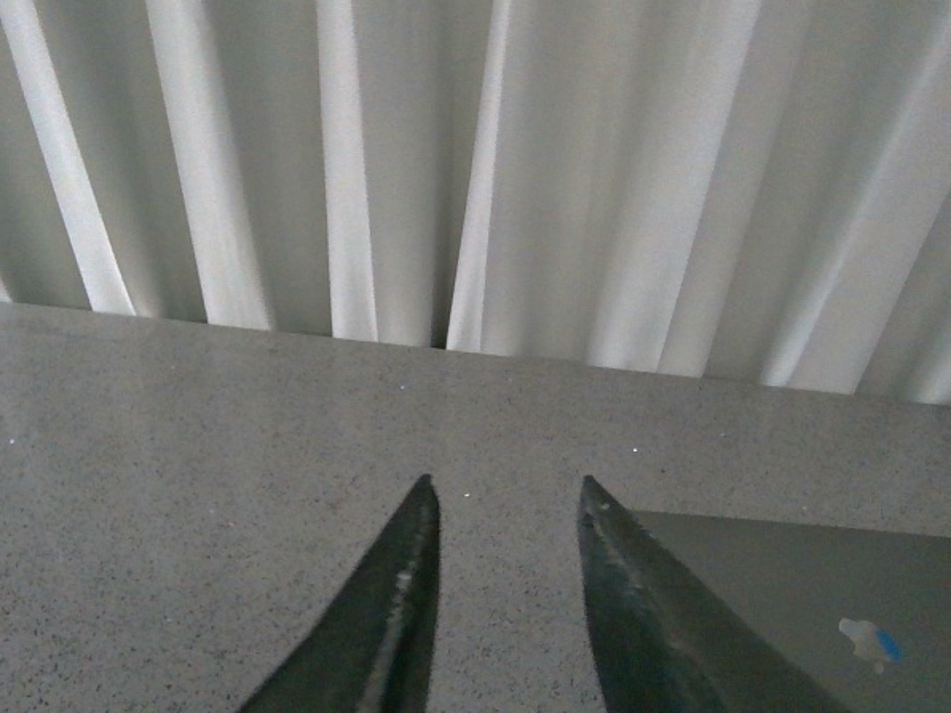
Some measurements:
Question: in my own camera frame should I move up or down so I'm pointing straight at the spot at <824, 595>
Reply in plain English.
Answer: To point right at the spot at <824, 595>, the image-frame shift for the gripper is down.

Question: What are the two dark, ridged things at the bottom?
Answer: They are the gripper's fingers.

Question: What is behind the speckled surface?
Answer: a pale curtain

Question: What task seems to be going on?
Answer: unclear; the gripper is open and empty

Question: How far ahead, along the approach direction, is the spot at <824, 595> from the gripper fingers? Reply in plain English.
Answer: The forward distance from the fingertips along the approach axis to the spot at <824, 595> is 21.8 cm.

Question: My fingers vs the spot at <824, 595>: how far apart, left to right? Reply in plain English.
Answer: The left/right displacement of the spot at <824, 595> relative to the tool tip is 25.6 cm right.

